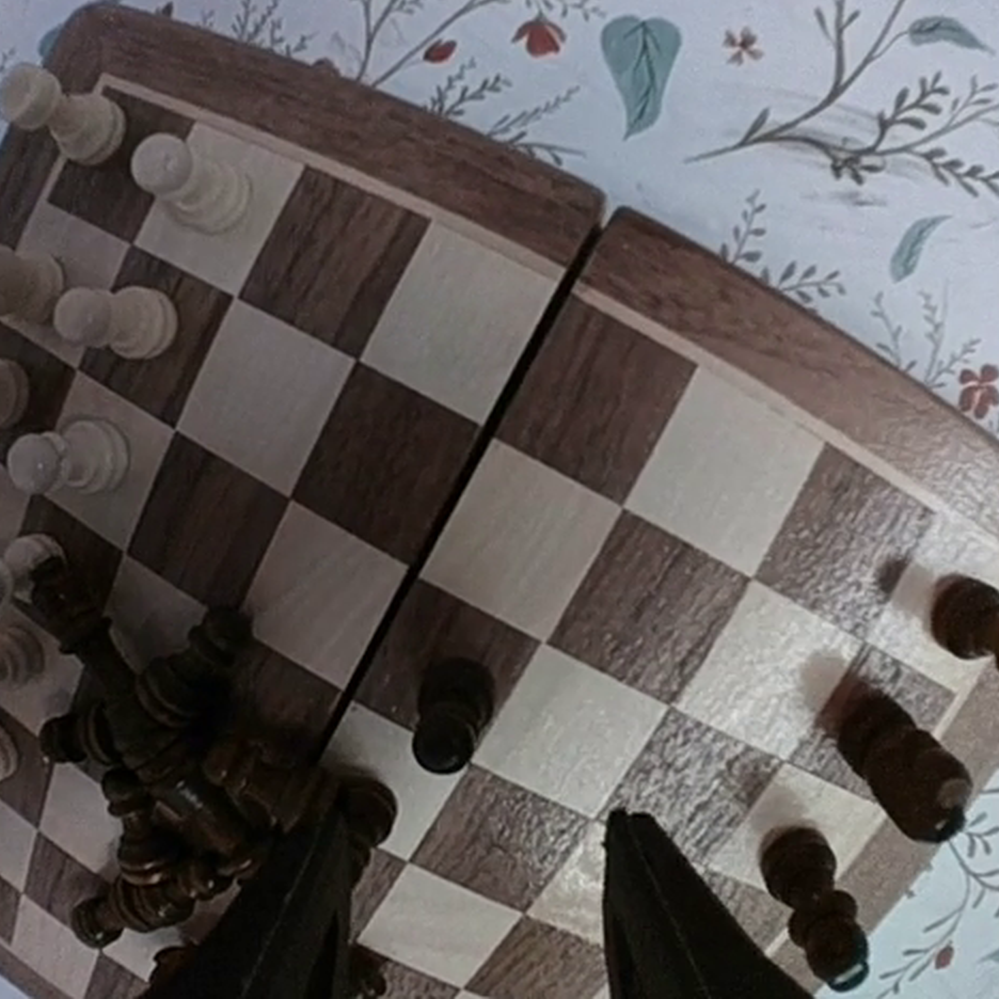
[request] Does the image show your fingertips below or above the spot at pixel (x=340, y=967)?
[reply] above
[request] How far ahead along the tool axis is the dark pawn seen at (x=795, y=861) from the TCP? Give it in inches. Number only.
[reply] 0.8
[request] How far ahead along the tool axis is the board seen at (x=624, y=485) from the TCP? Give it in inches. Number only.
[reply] 2.3
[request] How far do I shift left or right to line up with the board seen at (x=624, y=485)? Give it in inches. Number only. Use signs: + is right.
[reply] +1.1
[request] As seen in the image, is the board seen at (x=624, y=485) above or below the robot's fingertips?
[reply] above
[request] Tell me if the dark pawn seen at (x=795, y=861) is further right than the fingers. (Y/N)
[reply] Y
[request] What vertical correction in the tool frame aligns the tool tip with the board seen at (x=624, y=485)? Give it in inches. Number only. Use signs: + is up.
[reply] +1.1
